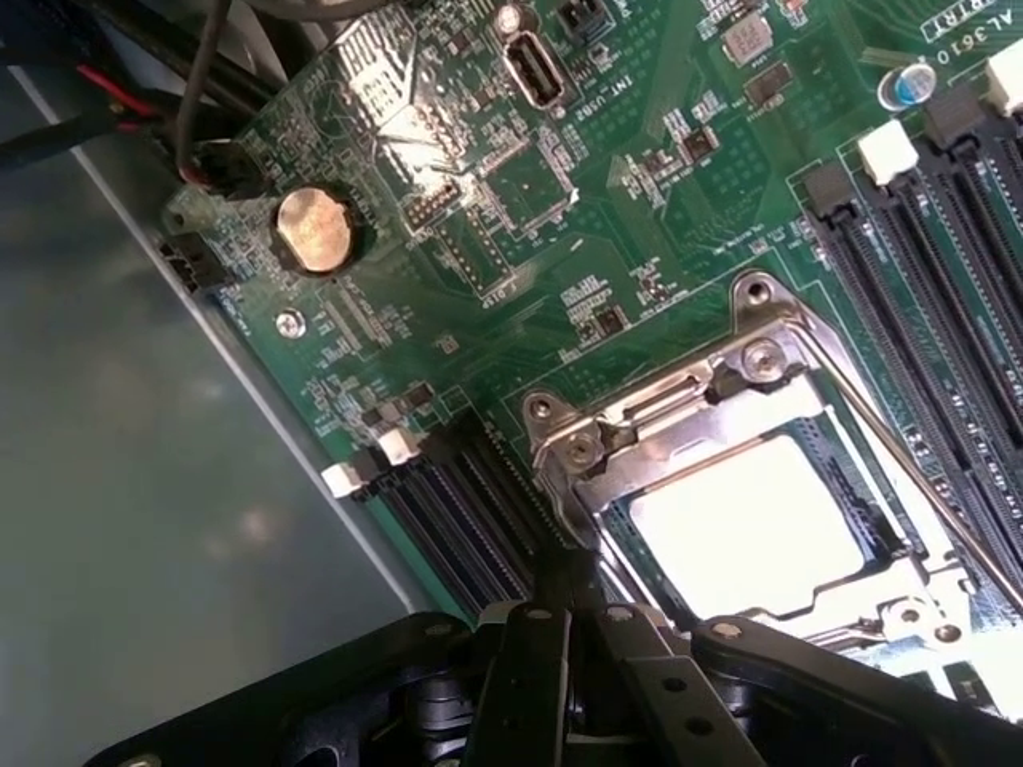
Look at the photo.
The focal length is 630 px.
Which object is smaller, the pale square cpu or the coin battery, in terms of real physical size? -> coin battery
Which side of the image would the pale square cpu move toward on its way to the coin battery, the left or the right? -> left
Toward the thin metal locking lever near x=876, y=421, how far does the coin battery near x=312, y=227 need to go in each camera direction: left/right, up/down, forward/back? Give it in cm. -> 11.6 right, 4.5 down, 3.2 back
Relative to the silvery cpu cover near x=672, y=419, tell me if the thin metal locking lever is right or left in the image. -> right
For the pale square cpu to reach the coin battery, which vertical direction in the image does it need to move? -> up
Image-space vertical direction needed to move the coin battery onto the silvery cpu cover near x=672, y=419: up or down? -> down
